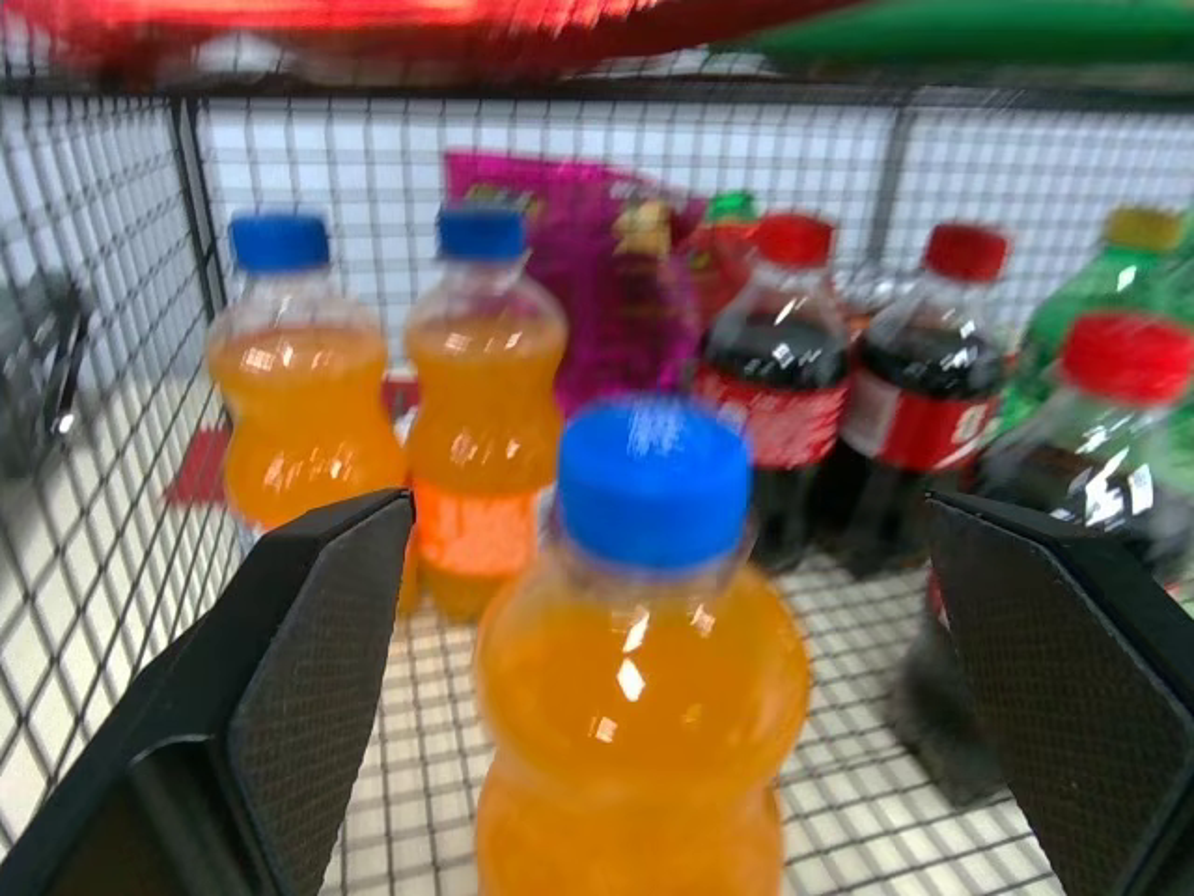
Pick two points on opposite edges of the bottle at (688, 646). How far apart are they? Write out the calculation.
True size ≈ 5.6 cm
Opposite edges: (478, 646), (803, 646)
Size in pixels = 803 − 478 = 325 px
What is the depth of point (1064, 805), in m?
0.071
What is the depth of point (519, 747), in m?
0.115
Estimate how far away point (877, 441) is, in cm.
30.8
